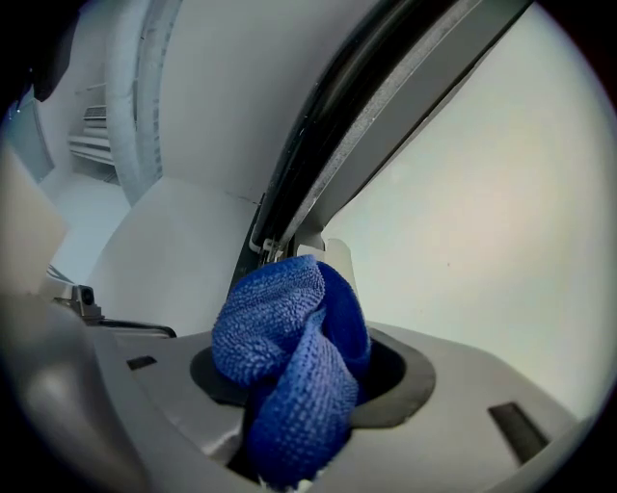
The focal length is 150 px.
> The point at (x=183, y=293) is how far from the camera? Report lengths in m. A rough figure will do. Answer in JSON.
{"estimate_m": 0.17}
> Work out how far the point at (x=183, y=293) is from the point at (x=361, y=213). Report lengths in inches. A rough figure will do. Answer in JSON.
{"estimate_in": 11}
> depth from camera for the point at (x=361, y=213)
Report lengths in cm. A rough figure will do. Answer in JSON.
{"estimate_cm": 17}
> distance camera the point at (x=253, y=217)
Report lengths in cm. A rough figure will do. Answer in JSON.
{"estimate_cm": 30}
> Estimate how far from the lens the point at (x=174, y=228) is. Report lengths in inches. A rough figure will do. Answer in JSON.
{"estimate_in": 8}
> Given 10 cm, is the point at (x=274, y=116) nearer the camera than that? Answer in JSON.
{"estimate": false}
